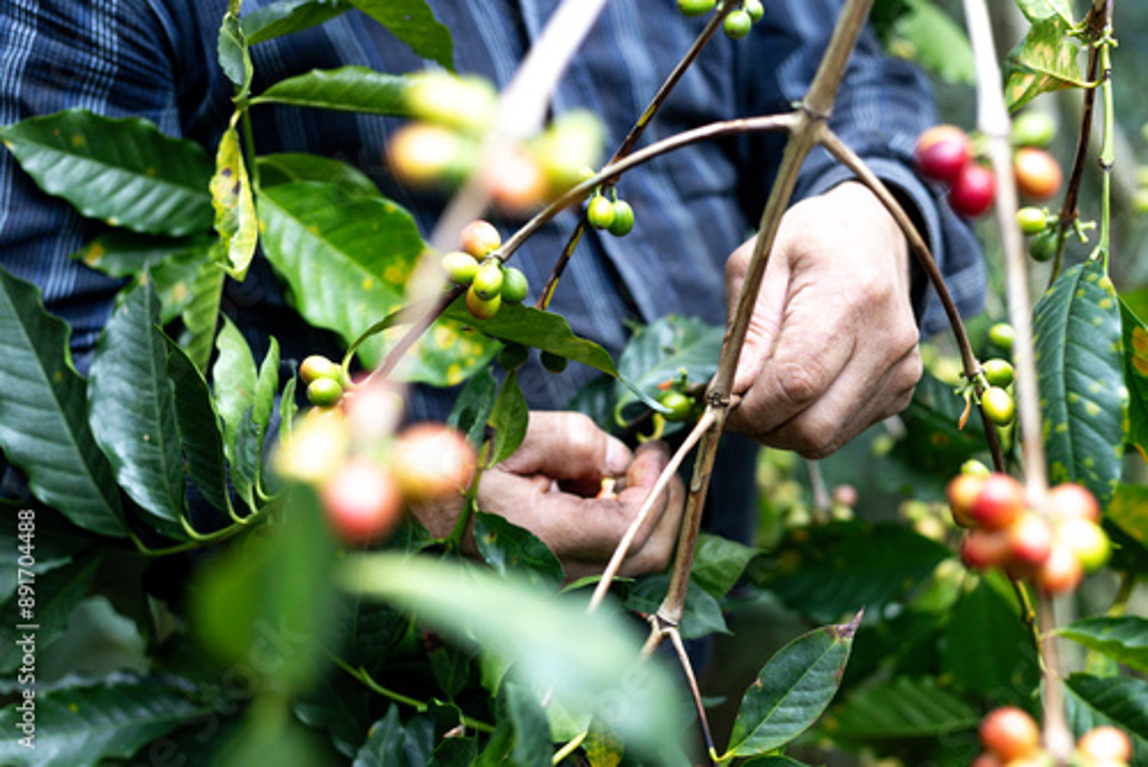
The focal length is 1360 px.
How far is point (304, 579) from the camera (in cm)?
22.2
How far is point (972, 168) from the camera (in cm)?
29.2
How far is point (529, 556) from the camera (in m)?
0.377
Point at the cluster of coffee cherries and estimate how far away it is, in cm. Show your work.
Location: (462, 138)
Edge pixels: (398, 129), (593, 166)
Apparent size = sqrt((593 - 398)^2 + (166 - 129)^2) = 198 px
Physical size: about 3.8 cm
Depth = focal length * physical size / apparent size = 1360 * 3.8 / 198 = 26.1 cm
